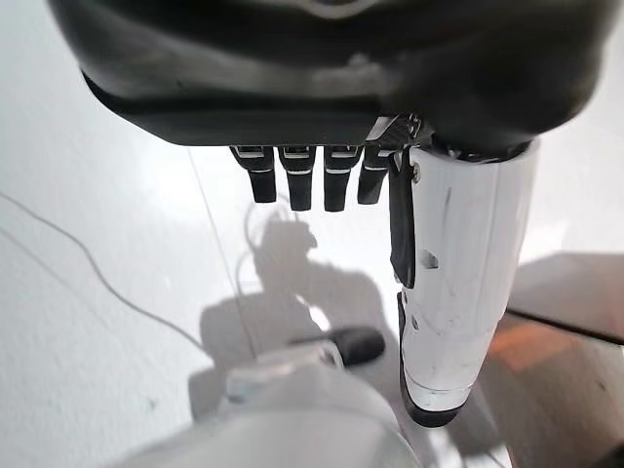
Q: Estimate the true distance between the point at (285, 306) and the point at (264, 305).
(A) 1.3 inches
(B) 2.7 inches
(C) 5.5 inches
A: A
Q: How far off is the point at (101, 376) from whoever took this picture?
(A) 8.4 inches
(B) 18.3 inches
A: B
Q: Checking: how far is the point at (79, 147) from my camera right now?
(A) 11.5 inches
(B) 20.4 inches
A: B
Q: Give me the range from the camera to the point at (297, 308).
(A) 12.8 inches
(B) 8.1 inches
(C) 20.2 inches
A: C
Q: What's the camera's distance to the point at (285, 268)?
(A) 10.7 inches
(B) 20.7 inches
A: B
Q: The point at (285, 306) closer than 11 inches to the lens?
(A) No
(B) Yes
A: A
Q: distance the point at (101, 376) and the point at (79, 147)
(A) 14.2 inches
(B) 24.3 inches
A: A
